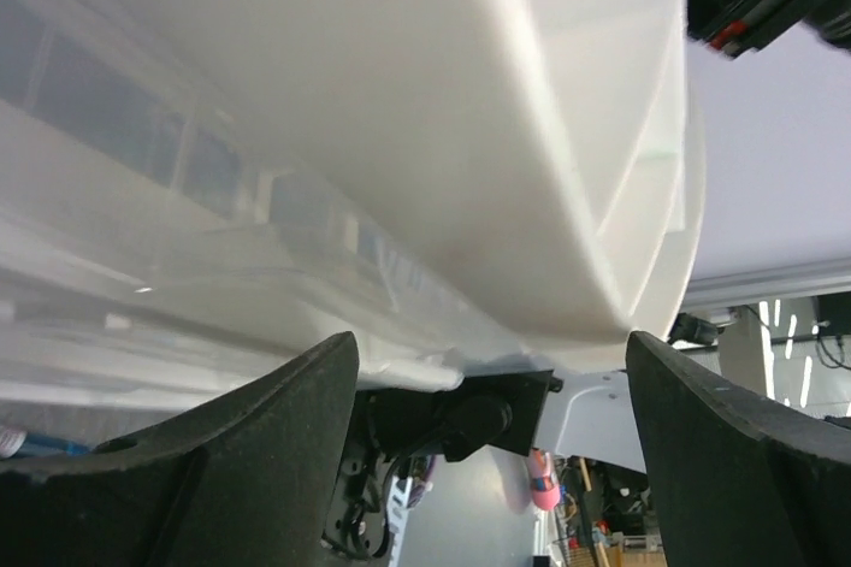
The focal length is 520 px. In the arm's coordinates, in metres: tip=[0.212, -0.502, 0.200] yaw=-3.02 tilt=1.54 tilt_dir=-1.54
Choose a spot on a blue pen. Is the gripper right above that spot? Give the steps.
Blue pen: pixel (6, 441)
Where the gripper would land: (53, 422)
Offset right in the image ~ -0.012 m
Offset up in the image ~ -0.011 m
Image right, in the arm's axes = (cos(yaw), sin(yaw)) = (cos(-3.02), sin(-3.02)) = (-0.993, -0.121)
Image up, in the arm's axes = (-sin(yaw), cos(yaw)) = (0.121, -0.993)
Move = offset right * image right + offset up * image up = -0.012 * (-0.993, -0.121) + (-0.011) * (0.121, -0.993) = (0.011, 0.012) m
Target = tip + move = (0.212, -0.502) + (0.011, 0.012) = (0.223, -0.490) m
Length of the move = sqrt(0.011**2 + 0.012**2) = 0.016 m
Lined up (within 0.02 m)? 0.016 < 0.02, so yes
